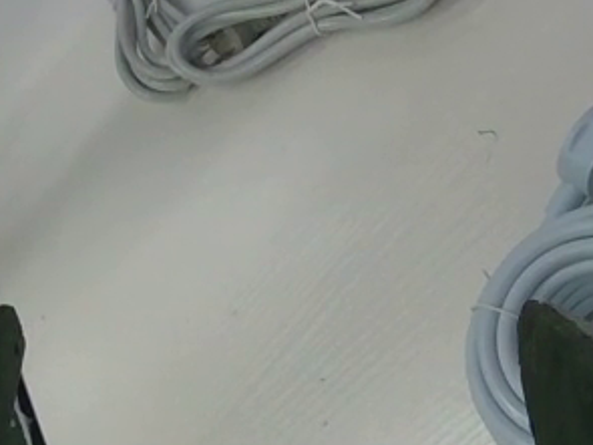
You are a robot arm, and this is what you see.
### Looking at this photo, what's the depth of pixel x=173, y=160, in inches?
20.9

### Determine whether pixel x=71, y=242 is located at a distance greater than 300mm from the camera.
Yes.

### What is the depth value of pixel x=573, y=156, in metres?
0.334

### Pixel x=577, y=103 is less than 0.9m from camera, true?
Yes.

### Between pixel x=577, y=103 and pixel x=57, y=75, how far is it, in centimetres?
41.0

